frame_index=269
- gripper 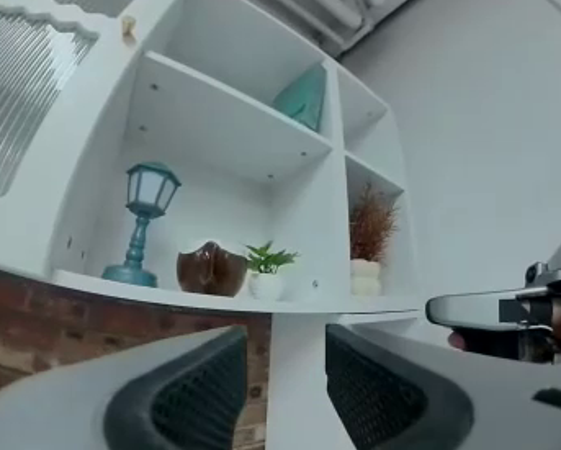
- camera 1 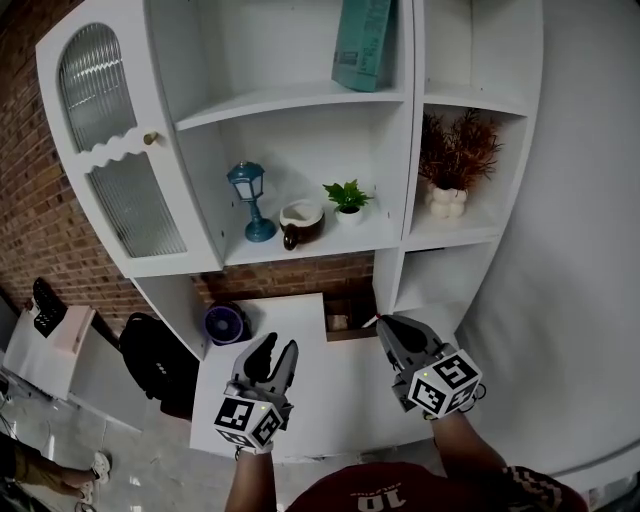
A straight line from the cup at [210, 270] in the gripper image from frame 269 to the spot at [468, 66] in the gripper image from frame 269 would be 1.152 m long.
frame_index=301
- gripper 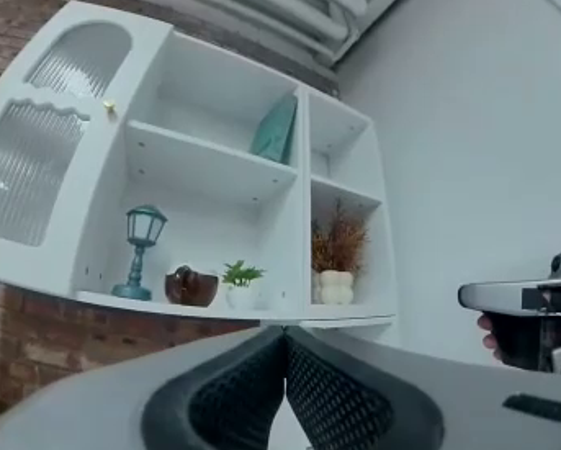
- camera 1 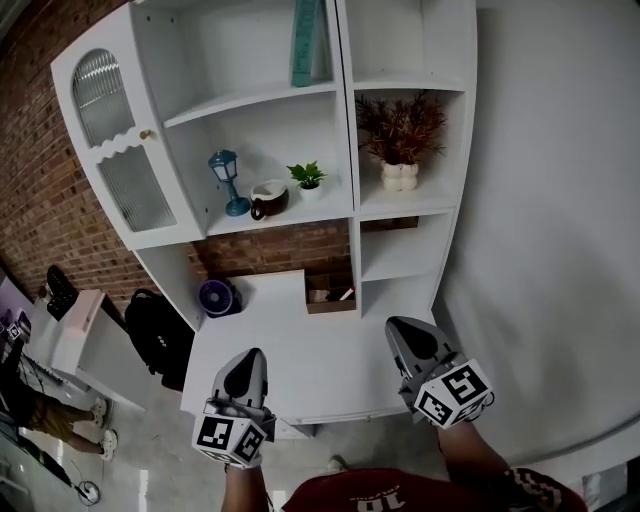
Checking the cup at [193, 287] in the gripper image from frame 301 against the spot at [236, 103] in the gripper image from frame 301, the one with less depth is the cup at [193, 287] in the gripper image from frame 301.
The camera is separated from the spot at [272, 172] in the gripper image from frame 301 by 0.568 m.
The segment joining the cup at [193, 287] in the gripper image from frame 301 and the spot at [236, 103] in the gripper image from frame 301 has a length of 0.606 m.
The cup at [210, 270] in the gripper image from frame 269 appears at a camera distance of 0.305 m.
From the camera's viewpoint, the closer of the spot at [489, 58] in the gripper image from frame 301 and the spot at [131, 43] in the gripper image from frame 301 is the spot at [131, 43] in the gripper image from frame 301.
